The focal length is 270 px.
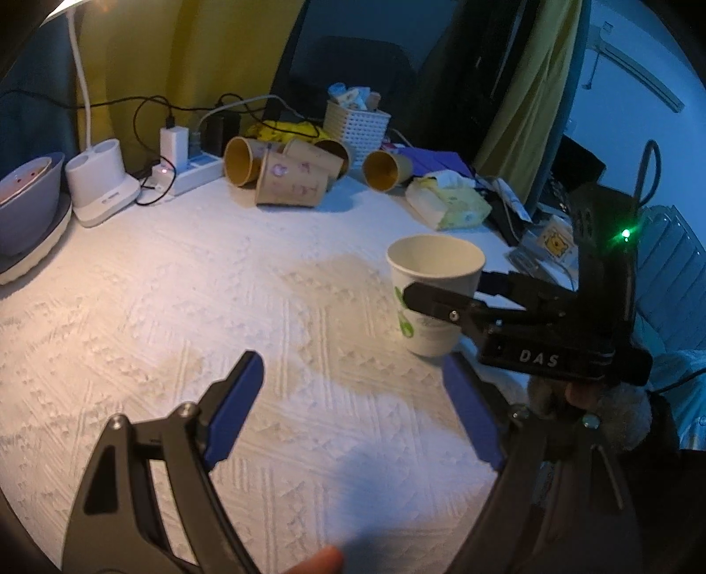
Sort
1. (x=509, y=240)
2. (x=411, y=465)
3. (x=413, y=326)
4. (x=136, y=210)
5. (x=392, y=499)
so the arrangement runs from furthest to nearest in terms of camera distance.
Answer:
(x=509, y=240) → (x=136, y=210) → (x=413, y=326) → (x=411, y=465) → (x=392, y=499)

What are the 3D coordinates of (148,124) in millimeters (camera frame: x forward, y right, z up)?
(246, -282, 225)

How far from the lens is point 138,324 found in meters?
0.164

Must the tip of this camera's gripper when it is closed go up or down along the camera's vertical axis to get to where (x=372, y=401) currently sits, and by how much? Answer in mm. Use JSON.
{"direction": "down", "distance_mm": 49}

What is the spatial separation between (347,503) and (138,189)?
407 millimetres

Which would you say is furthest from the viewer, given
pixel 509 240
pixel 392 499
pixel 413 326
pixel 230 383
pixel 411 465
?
pixel 509 240

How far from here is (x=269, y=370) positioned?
179mm

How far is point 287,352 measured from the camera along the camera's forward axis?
193 mm

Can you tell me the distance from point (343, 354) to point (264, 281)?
0.315 ft

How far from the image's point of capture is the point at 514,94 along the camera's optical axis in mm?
689

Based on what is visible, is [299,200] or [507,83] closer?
[299,200]

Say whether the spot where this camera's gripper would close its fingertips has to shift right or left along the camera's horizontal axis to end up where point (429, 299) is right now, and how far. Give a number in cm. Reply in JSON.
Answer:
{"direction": "right", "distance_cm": 4.8}

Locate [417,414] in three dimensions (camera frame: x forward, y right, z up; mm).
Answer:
(182, 50, -97)

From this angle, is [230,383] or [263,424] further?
[263,424]

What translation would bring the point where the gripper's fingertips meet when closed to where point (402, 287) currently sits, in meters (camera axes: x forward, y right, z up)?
(0.049, 0.035, 0.034)

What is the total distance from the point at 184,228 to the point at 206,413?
252 millimetres

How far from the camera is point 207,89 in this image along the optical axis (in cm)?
27.7

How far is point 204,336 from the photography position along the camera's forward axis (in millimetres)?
180

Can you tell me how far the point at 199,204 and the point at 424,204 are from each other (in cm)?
31.9

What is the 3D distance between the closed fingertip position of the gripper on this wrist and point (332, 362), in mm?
73

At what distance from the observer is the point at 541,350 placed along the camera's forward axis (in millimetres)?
102

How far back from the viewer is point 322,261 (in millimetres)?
276

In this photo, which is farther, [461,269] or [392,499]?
[461,269]

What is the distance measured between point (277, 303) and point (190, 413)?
0.157m

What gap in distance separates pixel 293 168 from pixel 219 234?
0.115 m

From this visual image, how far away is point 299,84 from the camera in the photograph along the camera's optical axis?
0.445m

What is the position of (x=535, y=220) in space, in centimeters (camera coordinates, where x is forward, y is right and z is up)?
(100.5, 85.5, 30.3)
